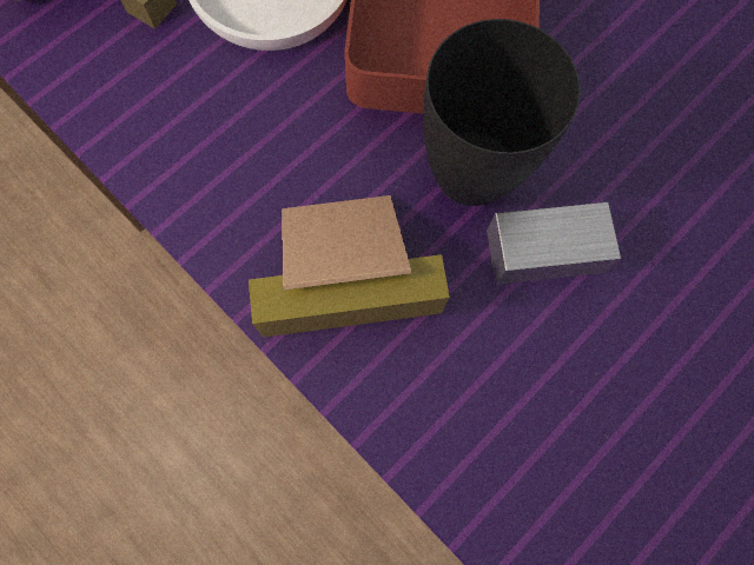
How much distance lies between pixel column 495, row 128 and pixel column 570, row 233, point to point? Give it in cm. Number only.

10.7

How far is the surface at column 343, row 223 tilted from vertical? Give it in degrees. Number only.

54

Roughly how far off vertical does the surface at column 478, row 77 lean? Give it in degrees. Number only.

7

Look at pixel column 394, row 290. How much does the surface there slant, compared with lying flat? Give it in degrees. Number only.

0

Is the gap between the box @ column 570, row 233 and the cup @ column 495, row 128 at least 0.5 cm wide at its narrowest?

yes

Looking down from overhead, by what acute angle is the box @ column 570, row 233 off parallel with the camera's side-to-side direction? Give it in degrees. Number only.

7

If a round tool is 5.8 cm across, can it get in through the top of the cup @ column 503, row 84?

yes

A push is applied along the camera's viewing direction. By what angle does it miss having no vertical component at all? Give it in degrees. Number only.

74

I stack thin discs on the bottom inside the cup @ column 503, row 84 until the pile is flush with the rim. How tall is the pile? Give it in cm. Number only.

11.6

